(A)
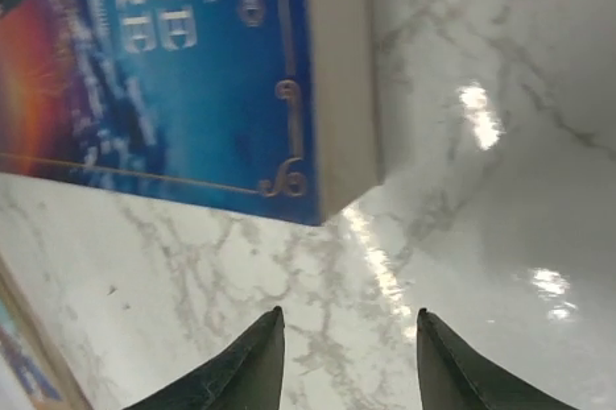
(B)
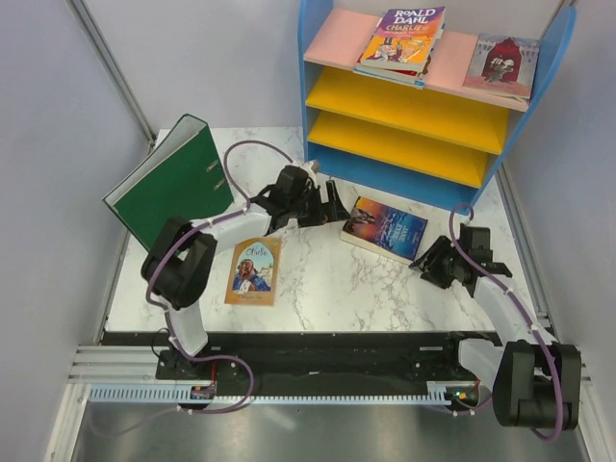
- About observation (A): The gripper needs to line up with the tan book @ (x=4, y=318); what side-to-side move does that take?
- Left: 0.292 m
